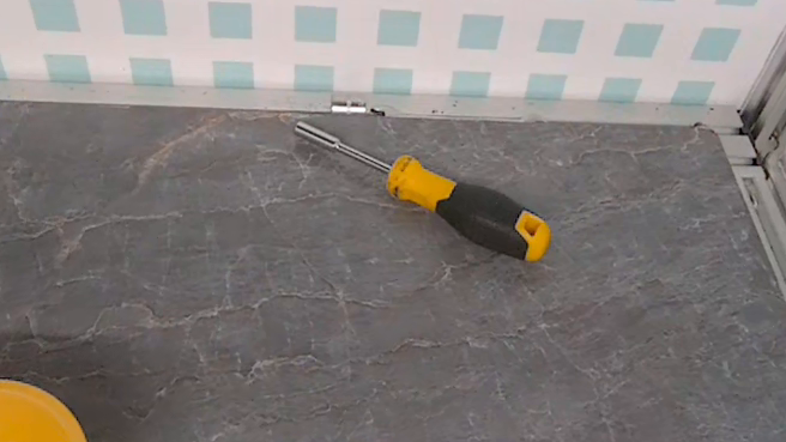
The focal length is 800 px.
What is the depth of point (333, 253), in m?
0.510
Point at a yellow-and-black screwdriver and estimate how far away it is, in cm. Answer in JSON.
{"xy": [479, 211], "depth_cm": 50.9}
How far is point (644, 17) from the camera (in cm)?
60.6
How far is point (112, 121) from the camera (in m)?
0.561
